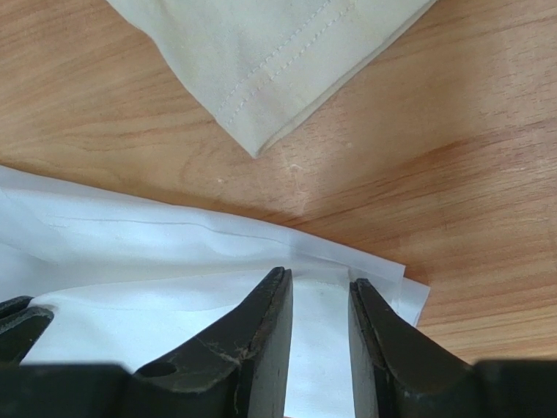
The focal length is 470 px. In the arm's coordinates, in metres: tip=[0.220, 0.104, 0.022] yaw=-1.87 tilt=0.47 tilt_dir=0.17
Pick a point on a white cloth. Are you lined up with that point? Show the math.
White cloth: at (266, 34)
Where the gripper would land: (324, 273)
Error right in the picture ≈ -0.014 m
Error up in the picture ≈ 0.074 m
Picture right, in the arm's axes = (cos(yaw), sin(yaw)) = (cos(-1.87), sin(-1.87)) = (-0.295, -0.956)
Picture up, in the arm's axes = (-sin(yaw), cos(yaw)) = (0.956, -0.295)
Move = error right · picture right + error up · picture up = -0.014 · (-0.295, -0.956) + 0.074 · (0.956, -0.295) = (0.075, -0.008) m
New position = tip + move = (0.220, 0.104) + (0.075, -0.008) = (0.295, 0.096) m
Distance to move = √(0.075² + (-0.008)²) = 0.075 m
Lined up (within 0.02 m)? 0.075 ≥ 0.02, so no
